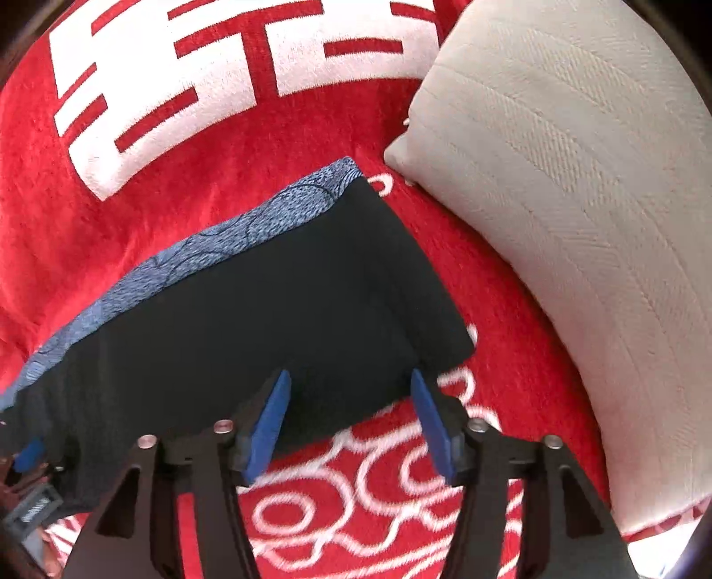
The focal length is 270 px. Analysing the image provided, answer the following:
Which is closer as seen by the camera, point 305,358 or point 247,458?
point 247,458

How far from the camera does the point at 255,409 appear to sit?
3.51 inches

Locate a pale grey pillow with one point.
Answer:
(579,223)

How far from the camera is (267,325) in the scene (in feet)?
0.513

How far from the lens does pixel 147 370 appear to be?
15.0 cm

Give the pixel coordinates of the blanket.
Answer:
[356, 512]

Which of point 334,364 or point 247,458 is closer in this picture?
point 247,458

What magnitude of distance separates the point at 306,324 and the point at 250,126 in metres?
0.192

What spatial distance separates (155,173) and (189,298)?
0.142 metres

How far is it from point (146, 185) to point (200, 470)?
26.2 cm

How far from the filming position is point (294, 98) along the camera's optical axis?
198 mm

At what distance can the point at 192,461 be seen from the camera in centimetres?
6.3

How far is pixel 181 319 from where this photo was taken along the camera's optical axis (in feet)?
0.537

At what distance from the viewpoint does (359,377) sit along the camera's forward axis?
14.1 cm

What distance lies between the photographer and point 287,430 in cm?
13.1

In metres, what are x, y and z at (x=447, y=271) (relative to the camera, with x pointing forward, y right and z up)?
(0.175, 0.065, 0.022)

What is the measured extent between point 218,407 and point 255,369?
33mm

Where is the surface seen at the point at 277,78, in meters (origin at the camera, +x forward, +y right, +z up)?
(0.176, -0.065, 0.200)

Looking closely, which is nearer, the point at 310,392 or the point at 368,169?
the point at 310,392
